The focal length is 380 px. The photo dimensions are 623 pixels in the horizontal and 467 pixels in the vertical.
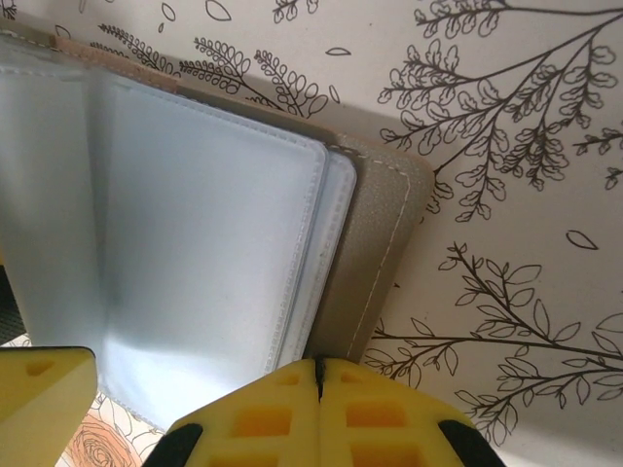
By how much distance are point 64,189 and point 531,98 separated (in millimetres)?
103

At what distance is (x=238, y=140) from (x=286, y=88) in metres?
0.015

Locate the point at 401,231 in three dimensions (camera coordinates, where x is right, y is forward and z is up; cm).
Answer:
(1.8, 7.7, 0.0)

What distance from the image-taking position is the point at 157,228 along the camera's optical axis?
0.093 m

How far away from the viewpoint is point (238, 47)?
0.271 feet

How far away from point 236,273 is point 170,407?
54 millimetres

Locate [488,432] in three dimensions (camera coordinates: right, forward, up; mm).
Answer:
(40, 86, -46)

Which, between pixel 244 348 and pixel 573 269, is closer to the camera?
pixel 573 269

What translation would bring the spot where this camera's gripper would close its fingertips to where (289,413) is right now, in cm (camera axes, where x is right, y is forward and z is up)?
(-0.6, -2.4, 0.2)

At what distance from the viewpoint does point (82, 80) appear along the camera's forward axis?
89 mm

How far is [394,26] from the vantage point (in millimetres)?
71

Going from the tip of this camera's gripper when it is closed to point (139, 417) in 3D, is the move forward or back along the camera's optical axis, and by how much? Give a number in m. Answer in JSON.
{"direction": "forward", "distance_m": 0.027}

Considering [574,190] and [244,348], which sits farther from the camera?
[244,348]

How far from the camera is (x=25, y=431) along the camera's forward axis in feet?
0.234

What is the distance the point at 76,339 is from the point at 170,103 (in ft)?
0.242

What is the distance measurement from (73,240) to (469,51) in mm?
101

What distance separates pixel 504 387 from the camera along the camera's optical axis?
3.22 inches

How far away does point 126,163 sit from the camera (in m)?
0.092

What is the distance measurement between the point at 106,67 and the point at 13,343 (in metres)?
0.120

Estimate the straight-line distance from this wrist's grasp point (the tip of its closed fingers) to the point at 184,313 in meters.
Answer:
0.038

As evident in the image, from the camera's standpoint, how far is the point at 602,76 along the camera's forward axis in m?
0.062

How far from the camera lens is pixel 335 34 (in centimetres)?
7.5

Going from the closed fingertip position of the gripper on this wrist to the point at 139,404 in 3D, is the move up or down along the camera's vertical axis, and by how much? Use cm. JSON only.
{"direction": "down", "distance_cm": 1.7}

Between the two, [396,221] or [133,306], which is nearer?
[396,221]

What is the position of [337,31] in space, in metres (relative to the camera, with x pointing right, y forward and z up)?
(0.005, 0.075, 0.040)
